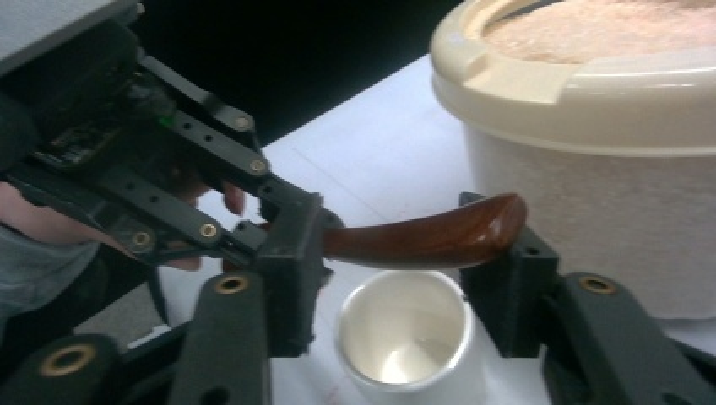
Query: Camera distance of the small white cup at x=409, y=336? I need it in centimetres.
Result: 21.5 cm
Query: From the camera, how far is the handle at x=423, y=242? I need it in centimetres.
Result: 8.3 cm
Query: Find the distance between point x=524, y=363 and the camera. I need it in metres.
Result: 0.199 m
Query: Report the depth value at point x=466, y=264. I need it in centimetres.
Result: 8.0 cm
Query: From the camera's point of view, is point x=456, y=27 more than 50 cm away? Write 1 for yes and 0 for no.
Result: 0
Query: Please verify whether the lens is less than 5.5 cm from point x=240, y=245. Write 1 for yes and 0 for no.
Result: 0
